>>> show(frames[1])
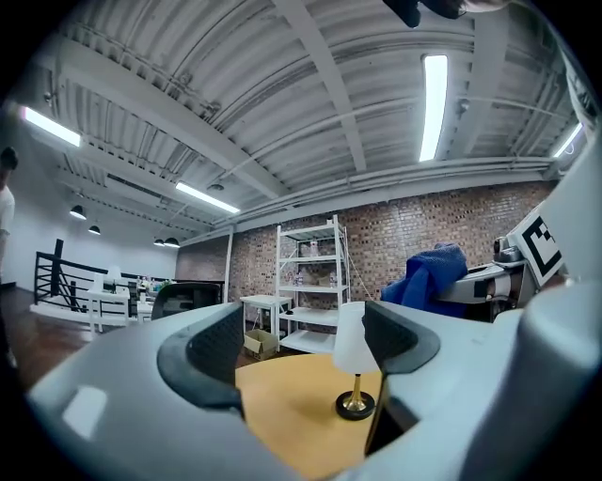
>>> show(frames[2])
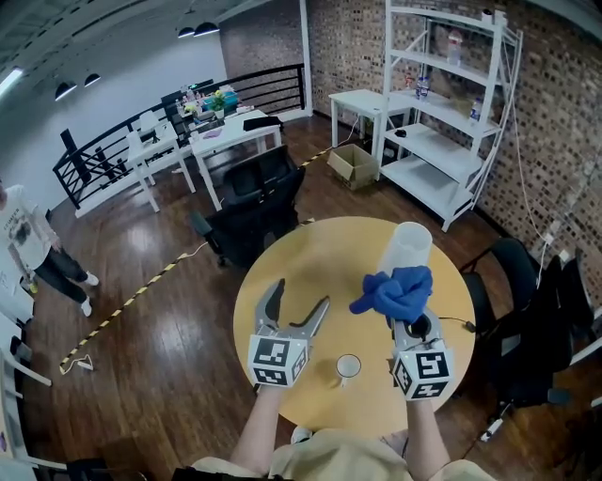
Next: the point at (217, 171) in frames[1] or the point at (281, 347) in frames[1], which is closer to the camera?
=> the point at (281, 347) in frames[1]
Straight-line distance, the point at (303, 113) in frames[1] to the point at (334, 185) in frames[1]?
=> roughly 1.12 m
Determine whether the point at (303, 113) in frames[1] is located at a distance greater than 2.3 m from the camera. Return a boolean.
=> false
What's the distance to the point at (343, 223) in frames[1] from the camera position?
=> roughly 2.47 m
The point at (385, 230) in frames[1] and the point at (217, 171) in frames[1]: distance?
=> roughly 3.06 m
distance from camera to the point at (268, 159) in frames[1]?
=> roughly 2.09 m
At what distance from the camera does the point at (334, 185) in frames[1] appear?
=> roughly 2.13 m
